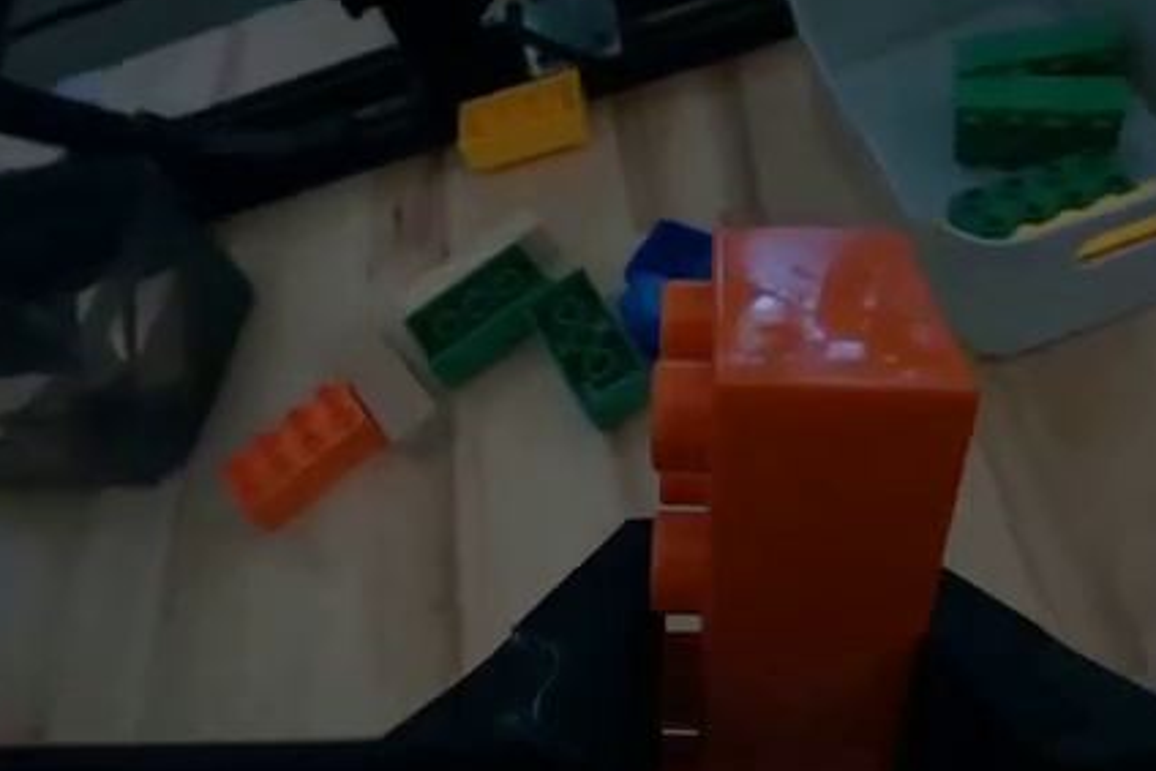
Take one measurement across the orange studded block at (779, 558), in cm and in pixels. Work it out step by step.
Real span ≈ 2.4 cm
Edge pixels: (652, 558), (939, 558)
Span in the image = 939 - 652 = 287 px
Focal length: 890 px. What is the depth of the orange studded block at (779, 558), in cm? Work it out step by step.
Depth = focal length * real span / span in the image = 890 * 2.4 / 287 = 7.4 cm
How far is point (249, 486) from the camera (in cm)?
37.3
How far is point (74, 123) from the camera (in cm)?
43.6
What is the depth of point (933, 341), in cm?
6.9
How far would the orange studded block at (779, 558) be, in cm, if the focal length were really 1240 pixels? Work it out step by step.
Depth = focal length * real span / span in the image = 1240 * 2.4 / 287 = 10.4 cm
